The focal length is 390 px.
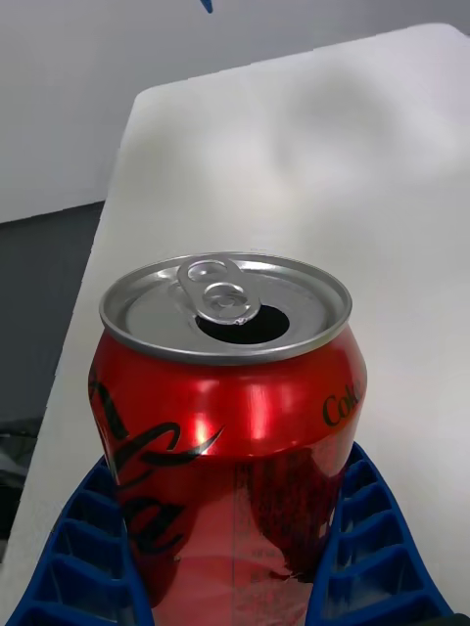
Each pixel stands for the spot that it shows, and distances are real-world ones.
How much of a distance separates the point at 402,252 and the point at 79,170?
200.7 centimetres

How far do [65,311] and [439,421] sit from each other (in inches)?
69.01

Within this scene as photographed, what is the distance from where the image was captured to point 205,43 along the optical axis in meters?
1.466

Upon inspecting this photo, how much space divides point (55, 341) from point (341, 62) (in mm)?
1469

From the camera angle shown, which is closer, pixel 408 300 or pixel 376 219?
pixel 408 300

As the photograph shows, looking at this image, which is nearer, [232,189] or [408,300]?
[408,300]

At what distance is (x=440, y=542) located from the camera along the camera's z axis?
0.221 metres

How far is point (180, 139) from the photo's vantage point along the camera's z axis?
0.610 m

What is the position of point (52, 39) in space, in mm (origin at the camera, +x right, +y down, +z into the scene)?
(-686, -1063, 1459)

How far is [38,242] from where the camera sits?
2.153m

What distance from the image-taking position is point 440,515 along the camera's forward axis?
0.229 metres

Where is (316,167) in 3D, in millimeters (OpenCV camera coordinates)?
(111, -192, 496)

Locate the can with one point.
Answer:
(229, 410)

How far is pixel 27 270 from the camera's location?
2003 millimetres

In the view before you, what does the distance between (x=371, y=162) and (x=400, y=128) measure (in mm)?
93

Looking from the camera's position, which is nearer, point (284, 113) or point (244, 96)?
point (284, 113)

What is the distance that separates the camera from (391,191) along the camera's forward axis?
1.446 feet

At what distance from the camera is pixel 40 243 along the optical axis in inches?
84.38
